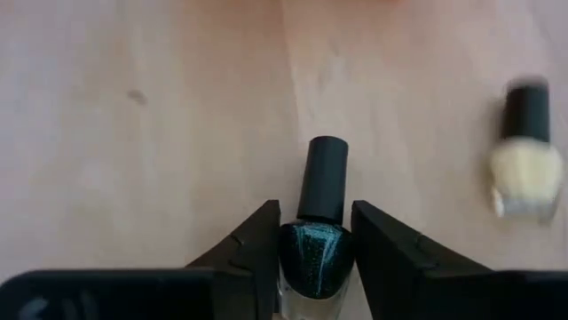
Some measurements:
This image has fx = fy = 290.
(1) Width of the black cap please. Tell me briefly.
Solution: Side to side, the width of the black cap is about 1.4 cm.
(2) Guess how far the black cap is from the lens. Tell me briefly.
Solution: In camera coordinates, the black cap has a depth of 9.3 cm.
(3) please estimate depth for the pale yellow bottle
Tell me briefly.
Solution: The pale yellow bottle lies at roughly 10.9 cm from the camera.
